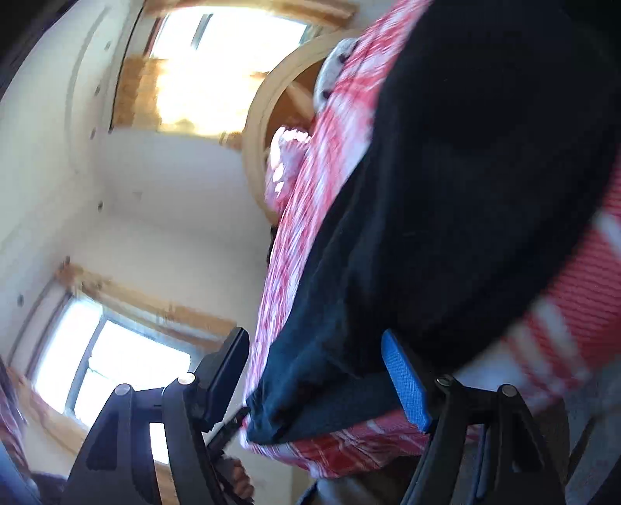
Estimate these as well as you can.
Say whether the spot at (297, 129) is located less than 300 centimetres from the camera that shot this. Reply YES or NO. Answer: YES.
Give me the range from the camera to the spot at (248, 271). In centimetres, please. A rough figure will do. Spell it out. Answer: Two hundred twenty-six centimetres.
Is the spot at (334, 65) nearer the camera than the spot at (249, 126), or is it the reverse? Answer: The spot at (334, 65).
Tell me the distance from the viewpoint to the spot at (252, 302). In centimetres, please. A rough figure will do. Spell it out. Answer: Two hundred three centimetres.
